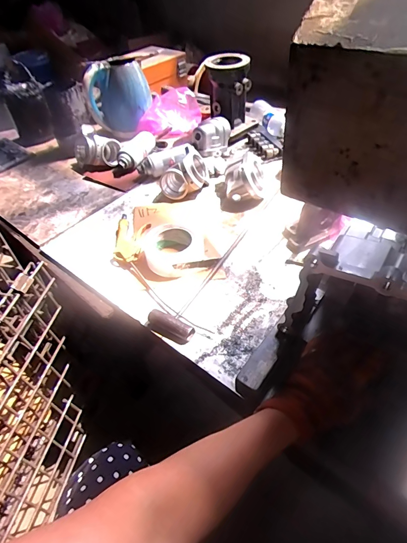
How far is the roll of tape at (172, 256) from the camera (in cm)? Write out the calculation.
Edges: (143, 251), (203, 251)
Physical span ≈ 12.4 cm
Apparent span = 203 - 143 = 60 px
Focal length ≈ 350 px
Depth = focal length · physical span / apparent span = 350 · 12.4 / 60 = 72.3 cm
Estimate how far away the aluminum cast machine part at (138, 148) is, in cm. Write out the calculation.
Edges: (119, 165), (151, 133)
Physical span ≈ 13.2 cm
Apparent span = √((151 - 119)² + (165 - 133)²) = 45 px
Depth = focal length · physical span / apparent span = 350 · 13.2 / 45 = 102.7 cm
